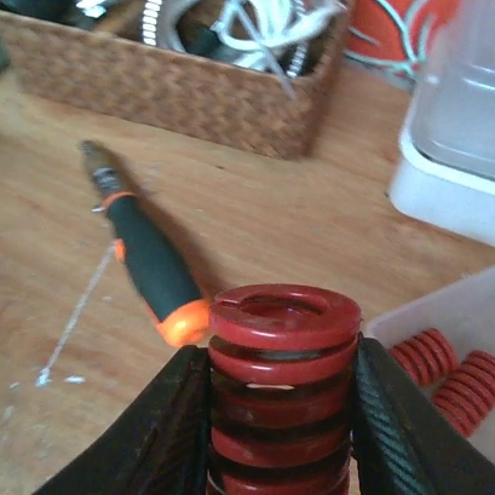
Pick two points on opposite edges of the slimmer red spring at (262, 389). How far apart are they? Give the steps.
Actual size: about 2.4 cm
Opposite edges: (212, 389), (349, 389)
Apparent size = 349 - 212 = 137 px
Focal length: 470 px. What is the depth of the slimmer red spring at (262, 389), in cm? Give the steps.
Depth = focal length * actual size / apparent size = 470 * 2.4 / 137 = 8.2 cm
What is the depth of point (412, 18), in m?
0.45
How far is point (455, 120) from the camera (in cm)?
28.9
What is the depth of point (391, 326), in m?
0.26
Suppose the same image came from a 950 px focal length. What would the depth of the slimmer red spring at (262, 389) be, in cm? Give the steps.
Depth = focal length * actual size / apparent size = 950 * 2.4 / 137 = 16.6 cm
